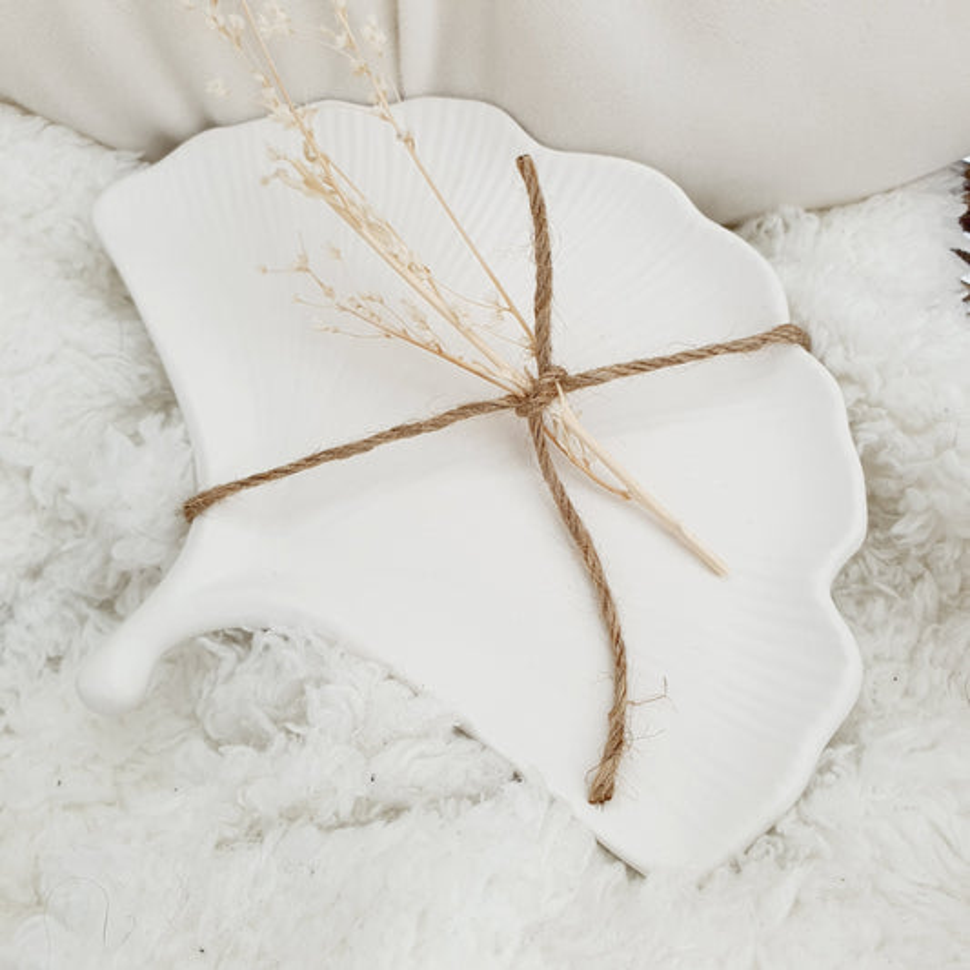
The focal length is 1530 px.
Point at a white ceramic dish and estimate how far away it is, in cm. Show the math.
Pixel: (479, 486)
Edges: (124, 181), (834, 727)
Apparent span = sqrt((834 - 124)**2 + (727 - 181)**2) = 896 px
Real span ~ 23.0 cm
Distance = focal length * real span / apparent span = 1530 * 23.0 / 896 = 39.3 cm
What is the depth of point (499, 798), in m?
0.363
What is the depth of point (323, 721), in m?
0.372
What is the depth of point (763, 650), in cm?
37.0
